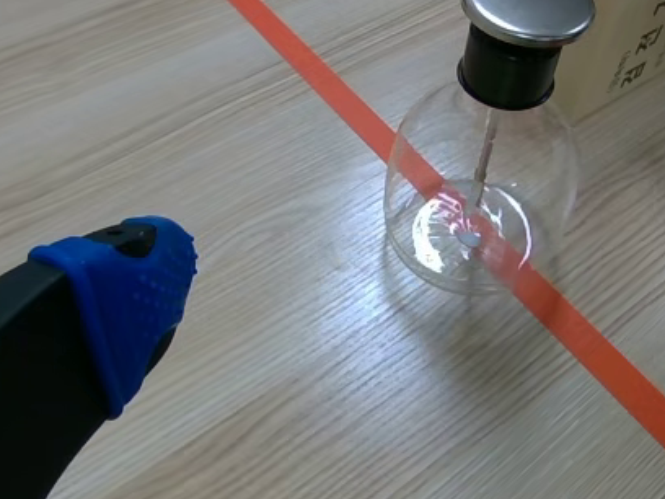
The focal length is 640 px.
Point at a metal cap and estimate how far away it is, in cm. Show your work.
Position in the image: (528, 5)
Edges: (462, 4), (592, 4)
Size in the image = 592 − 462 = 130 px
Real size ≈ 4.8 cm
Depth = focal length × real size ÷ size in the image = 640 × 4.8 ÷ 130 = 23.6 cm
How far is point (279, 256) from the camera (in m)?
0.345
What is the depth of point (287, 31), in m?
0.452
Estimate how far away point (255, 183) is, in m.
0.373
